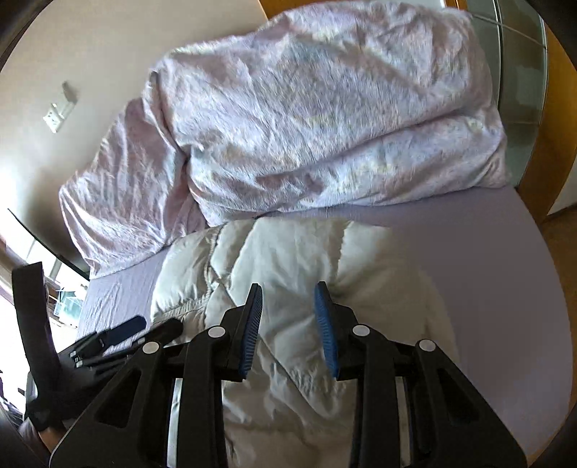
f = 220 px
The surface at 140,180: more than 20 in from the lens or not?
no
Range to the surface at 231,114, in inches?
roughly 10.6 in
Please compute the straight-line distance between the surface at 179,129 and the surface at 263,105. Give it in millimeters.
roughly 166 mm
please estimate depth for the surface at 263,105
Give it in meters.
roughly 0.247 m
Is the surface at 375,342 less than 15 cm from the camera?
yes
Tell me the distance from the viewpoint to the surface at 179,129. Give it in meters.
roughly 0.312 m
